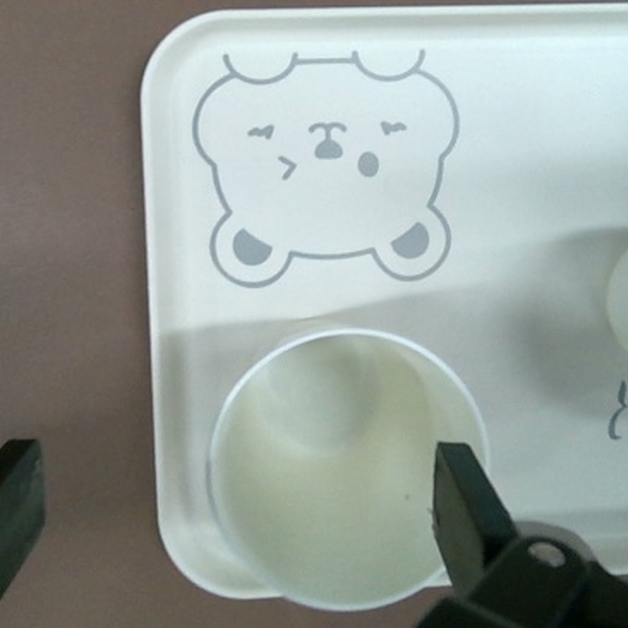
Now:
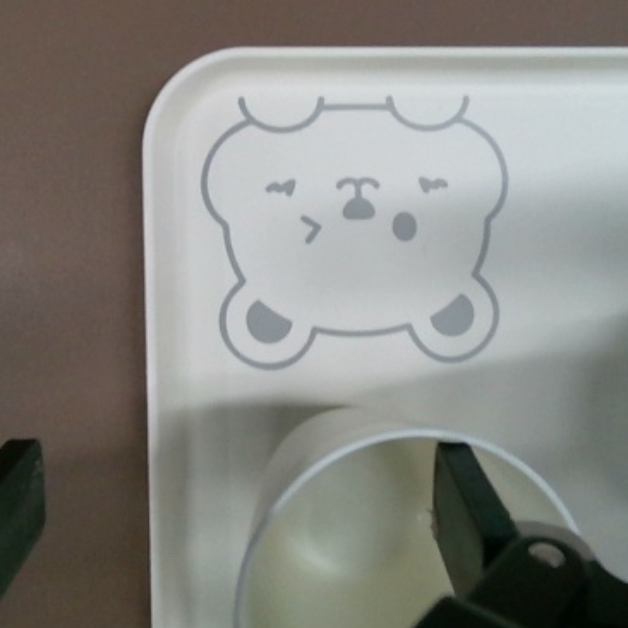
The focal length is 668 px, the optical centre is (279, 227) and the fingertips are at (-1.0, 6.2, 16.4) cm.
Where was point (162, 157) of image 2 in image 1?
[158, 107]
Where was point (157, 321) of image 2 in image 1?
[156, 247]
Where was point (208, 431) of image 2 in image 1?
[202, 342]
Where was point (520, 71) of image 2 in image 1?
[470, 27]
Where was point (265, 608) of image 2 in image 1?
[241, 484]
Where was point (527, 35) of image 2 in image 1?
out of view
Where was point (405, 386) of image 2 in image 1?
[369, 301]
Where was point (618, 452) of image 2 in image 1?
[552, 356]
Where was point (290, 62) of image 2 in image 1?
[267, 22]
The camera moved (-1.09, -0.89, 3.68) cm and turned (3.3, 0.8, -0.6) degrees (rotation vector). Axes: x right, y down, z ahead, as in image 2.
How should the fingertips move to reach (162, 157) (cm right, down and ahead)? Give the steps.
In image 1: (158, 107)
Lens distortion: small
Corrected for the turn = (158, 107) rotated by (-3.3, -0.8, 0.6) degrees = (150, 145)
Disparity in x = 150 - 162 = -12 px
Pixels from centre = 150 - 279 = -129 px
Depth = (focal length * move right - pixels from centre * move ahead) / disparity = (668 * (-1.09) - (-129) * 3.68) / (-12) = (-728.12 - (-474.72)) / (-12) = -253.4 / (-12) = 21.1 cm
Right of the camera = (x - centre x) * depth / focal length = (162 - 279) * 21.1 / 668 = -3.7 cm
Down from the camera = (y - centre y) * depth / focal length = (157 - 227) * 21.1 / 668 = -2.2 cm
Offset = (right, down, depth) - fingertips = (-3.7, -2.2, 21.1) - (-1.0, 6.2, 16.4) = (-2.7, -8.4, 4.7) cm
Between the fingers? no
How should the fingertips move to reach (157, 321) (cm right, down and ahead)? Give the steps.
In image 1: (156, 247)
Lens distortion: small
Corrected for the turn = (156, 247) rotated by (-3.3, -0.8, 0.6) degrees = (145, 284)
Disparity in y = 284 - 321 = -37 px
Pixels from centre = 284 - 227 = 57 px
Depth = (focal length * move down - pixels from centre * move ahead) / disparity = (668 * (-0.89) - 57 * 3.68) / (-37) = (-594.52 - 209.76) / (-37) = -804.28 / (-37) = 21.7 cm
Right of the camera = (x - centre x) * depth / focal length = (157 - 279) * 21.7 / 668 = -4.0 cm
Down from the camera = (y - centre y) * depth / focal length = (321 - 227) * 21.7 / 668 = 3.1 cm
Offset = (right, down, depth) - fingertips = (-4.0, 3.1, 21.7) - (-1.0, 6.2, 16.4) = (-3.0, -3.1, 5.3) cm
Between the fingers? no
